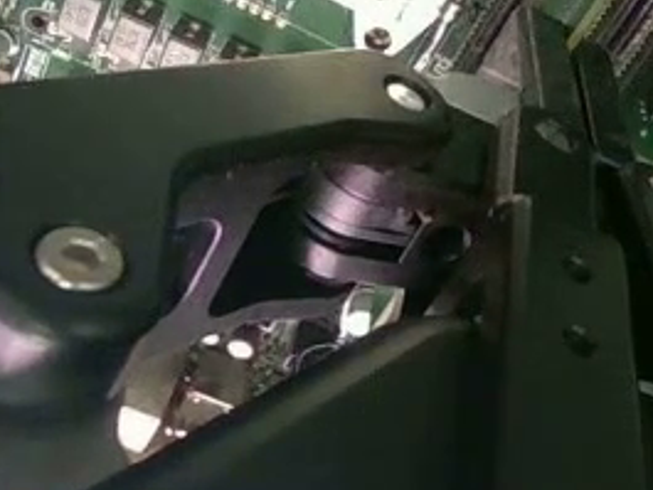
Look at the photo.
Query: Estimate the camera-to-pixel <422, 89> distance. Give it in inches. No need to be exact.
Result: 5 in
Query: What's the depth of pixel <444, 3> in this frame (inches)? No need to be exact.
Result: 7 in
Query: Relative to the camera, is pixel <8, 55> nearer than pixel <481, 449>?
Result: no
